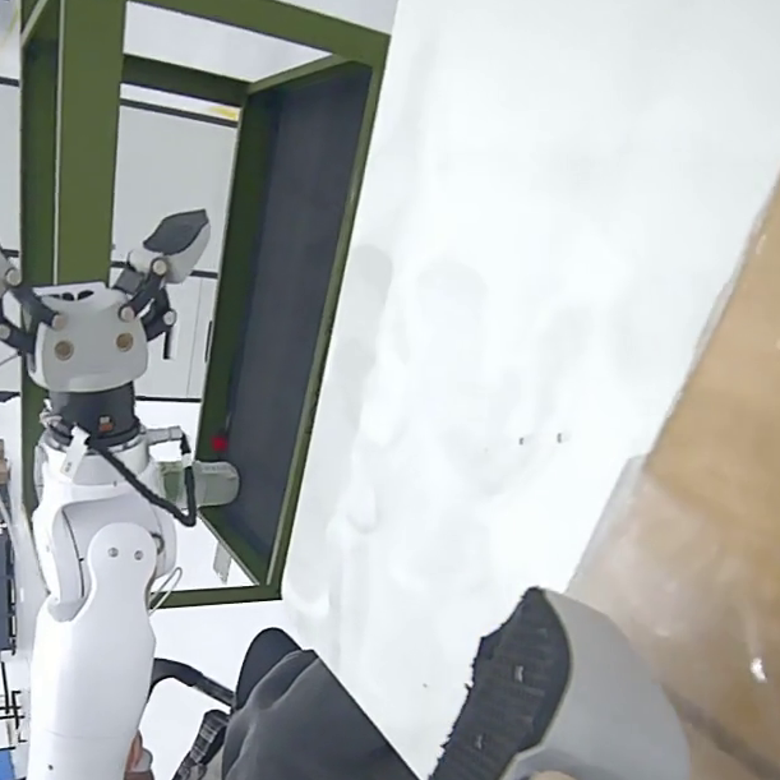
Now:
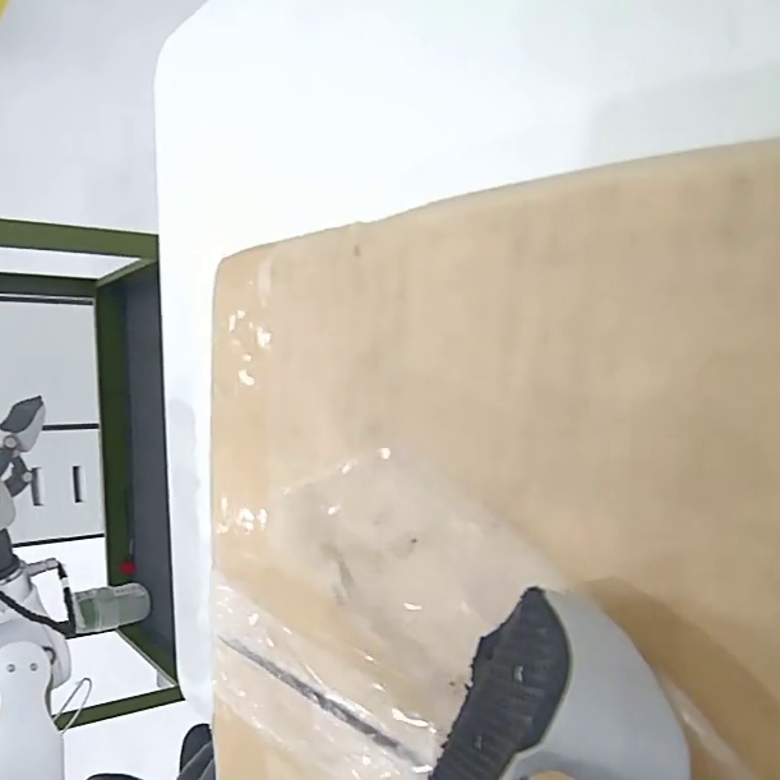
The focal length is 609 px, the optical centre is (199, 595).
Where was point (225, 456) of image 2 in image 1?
[750, 340]
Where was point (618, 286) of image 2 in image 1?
out of view
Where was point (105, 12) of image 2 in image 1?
out of view
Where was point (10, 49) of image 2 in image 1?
out of view
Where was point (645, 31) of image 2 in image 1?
out of view
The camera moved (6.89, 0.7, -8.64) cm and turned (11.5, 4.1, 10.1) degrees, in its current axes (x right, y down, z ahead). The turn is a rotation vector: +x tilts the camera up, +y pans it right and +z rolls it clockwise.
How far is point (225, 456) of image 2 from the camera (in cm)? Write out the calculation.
Match in image 1: (750, 340)
Lens distortion: too large to triangulate
Depth by eye ≈ 19.2 cm
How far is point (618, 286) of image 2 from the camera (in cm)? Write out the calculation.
Match in image 1: out of view, so can't triangulate
Depth by eye ≈ 8.5 cm
